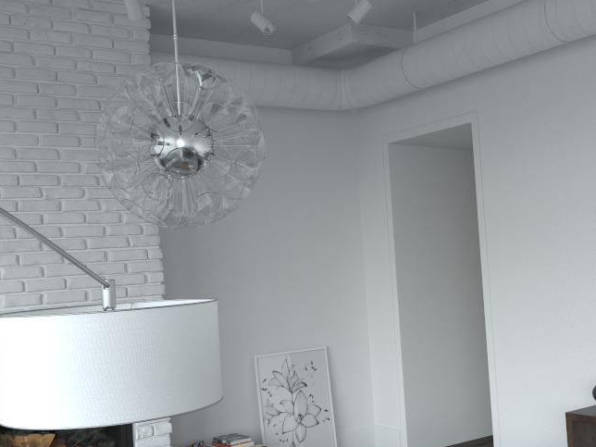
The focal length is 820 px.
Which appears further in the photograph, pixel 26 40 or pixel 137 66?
pixel 137 66

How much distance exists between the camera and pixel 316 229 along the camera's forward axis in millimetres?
6498

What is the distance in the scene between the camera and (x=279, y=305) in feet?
20.6

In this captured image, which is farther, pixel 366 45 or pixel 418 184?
pixel 418 184

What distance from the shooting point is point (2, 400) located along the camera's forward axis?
1554 mm

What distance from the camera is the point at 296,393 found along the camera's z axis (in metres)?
6.22

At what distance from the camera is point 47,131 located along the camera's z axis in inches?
192

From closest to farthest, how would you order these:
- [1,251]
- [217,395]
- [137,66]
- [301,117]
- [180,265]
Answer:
[217,395] → [1,251] → [137,66] → [180,265] → [301,117]

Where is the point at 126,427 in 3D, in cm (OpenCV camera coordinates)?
(-102, 122, 497)

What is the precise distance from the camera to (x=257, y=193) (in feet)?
20.5

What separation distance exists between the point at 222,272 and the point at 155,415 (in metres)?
4.55

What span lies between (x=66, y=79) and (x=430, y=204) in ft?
9.97

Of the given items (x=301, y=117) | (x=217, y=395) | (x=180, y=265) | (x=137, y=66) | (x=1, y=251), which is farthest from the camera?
(x=301, y=117)

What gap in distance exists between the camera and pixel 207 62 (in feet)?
18.3

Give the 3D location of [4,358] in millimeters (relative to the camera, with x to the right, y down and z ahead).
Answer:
(-535, 247, 1542)

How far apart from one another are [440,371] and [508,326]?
1.31m

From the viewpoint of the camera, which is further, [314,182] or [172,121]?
[314,182]

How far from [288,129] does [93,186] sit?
1.91 metres

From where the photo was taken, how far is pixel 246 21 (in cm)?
571

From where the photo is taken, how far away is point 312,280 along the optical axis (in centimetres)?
644

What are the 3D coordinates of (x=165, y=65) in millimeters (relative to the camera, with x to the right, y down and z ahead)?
(-423, -507, 2676)

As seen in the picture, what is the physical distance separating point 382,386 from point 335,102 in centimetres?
229

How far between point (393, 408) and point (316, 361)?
0.73 m
